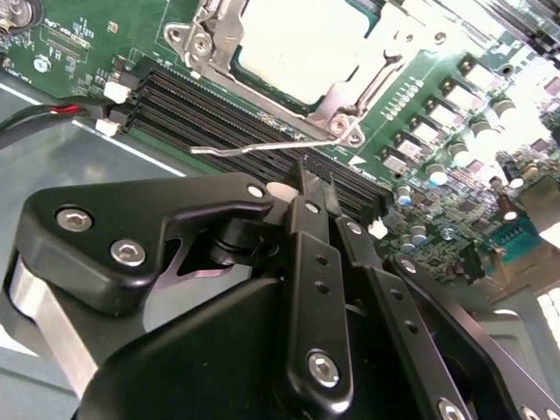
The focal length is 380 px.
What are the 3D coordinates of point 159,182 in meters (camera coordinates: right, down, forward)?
(-0.030, -0.007, 0.096)

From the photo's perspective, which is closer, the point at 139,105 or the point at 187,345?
the point at 187,345

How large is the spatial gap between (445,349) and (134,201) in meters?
0.086

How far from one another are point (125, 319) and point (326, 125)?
0.430ft

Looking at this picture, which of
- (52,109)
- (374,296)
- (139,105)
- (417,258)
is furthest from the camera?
(417,258)

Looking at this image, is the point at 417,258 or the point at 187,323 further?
the point at 417,258

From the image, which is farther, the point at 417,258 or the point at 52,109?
the point at 417,258

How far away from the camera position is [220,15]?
0.148 m

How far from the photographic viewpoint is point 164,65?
0.563ft

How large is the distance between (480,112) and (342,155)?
6.4 centimetres

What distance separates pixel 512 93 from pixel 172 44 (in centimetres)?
14.7

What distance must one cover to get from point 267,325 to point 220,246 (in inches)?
1.51

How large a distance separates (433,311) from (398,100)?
0.329 ft

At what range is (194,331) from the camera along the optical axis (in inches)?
2.64

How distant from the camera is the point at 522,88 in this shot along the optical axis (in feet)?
0.525

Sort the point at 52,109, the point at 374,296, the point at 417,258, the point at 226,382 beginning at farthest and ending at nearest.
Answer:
the point at 417,258 > the point at 52,109 > the point at 374,296 > the point at 226,382

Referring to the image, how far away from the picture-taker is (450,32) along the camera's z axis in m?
0.148

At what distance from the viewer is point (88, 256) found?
0.219ft

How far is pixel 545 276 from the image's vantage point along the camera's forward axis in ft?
0.633

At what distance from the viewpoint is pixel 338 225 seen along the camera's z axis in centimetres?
12.6

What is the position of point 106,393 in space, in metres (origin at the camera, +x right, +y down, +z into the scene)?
(-0.024, 0.025, 0.052)

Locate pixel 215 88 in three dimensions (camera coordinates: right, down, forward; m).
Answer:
(-0.030, -0.056, 0.176)

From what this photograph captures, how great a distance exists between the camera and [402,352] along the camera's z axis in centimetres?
7.6
